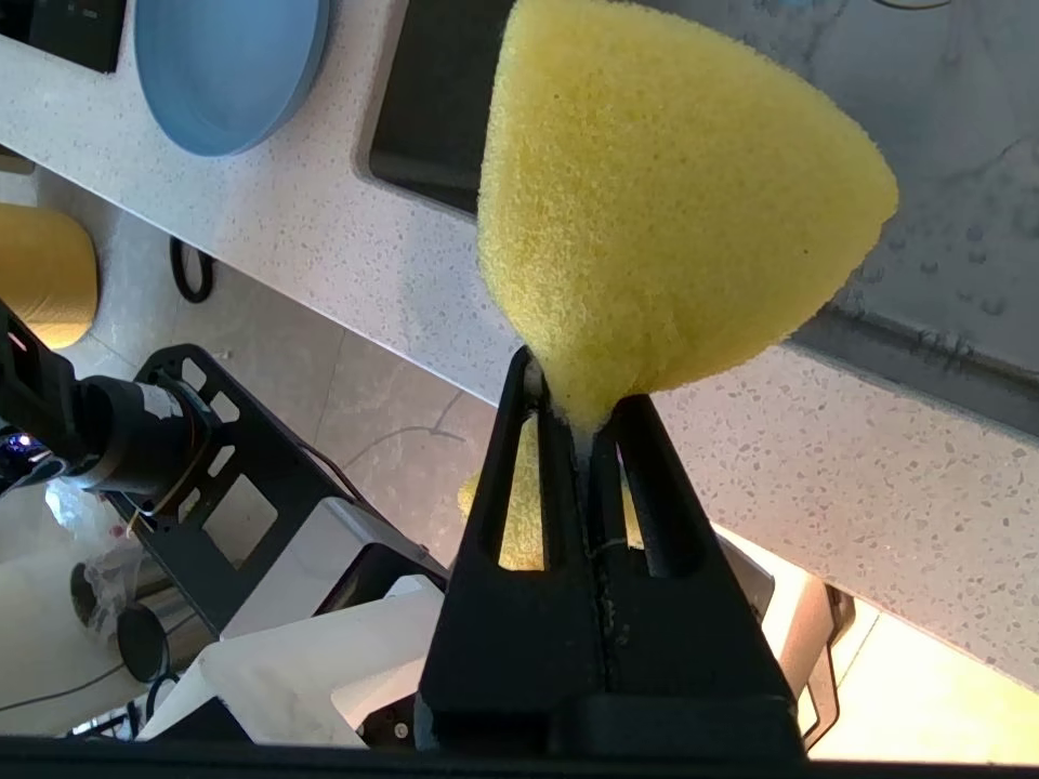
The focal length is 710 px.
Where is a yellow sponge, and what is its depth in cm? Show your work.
Location: (686, 203)
Edges: (482, 270), (800, 79)
Apparent size = sqrt((800 - 482)^2 + (270 - 79)^2) = 371 px
Real size ≈ 4.8 cm
Distance from the camera = focal length * real size / apparent size = 710 * 4.8 / 371 = 9.2 cm
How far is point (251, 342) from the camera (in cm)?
188.2
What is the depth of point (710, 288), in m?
0.09
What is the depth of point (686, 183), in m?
0.09
